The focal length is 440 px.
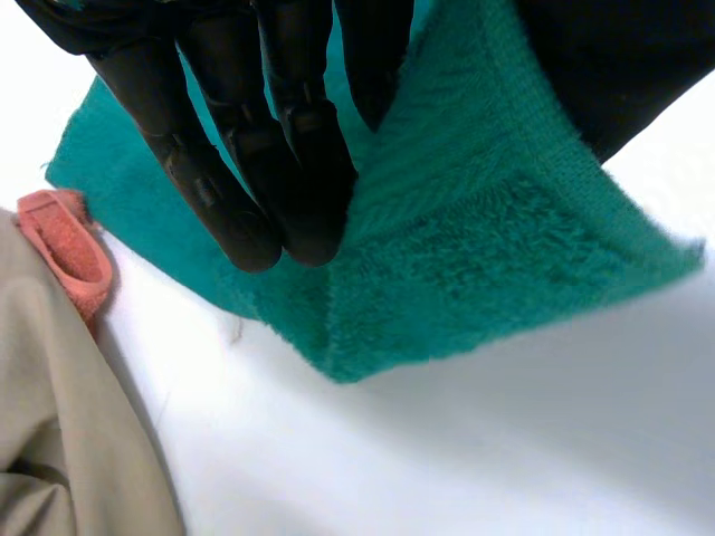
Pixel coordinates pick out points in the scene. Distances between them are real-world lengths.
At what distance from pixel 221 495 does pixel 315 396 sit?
7.0cm

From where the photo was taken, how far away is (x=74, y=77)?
0.33 meters

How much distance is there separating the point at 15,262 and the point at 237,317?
0.471ft

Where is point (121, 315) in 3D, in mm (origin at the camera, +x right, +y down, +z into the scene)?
(-142, 26, 262)

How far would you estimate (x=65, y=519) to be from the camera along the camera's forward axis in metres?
0.20

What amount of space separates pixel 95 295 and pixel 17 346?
0.04 m

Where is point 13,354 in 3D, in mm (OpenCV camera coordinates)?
(-179, 43, 225)

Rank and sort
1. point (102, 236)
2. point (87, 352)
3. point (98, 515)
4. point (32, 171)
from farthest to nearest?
point (32, 171)
point (102, 236)
point (87, 352)
point (98, 515)

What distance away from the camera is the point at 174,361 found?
0.785ft

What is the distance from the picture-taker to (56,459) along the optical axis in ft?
0.71

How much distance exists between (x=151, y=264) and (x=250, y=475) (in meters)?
0.14

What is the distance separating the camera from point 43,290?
0.785 ft

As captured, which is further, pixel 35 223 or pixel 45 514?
pixel 35 223

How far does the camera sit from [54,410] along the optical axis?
8.71 inches

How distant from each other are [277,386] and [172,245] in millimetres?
108

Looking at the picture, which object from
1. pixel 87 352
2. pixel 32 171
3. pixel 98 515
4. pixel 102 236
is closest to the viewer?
pixel 98 515

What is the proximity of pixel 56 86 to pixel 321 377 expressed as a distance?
33.0 cm

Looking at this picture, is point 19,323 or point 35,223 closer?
point 19,323

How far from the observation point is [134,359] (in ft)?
0.82

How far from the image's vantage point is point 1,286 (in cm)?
23.9

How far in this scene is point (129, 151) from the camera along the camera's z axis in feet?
0.90

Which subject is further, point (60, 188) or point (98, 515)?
point (60, 188)

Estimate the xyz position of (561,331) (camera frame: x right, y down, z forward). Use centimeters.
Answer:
(7.4, 2.2, 15.9)
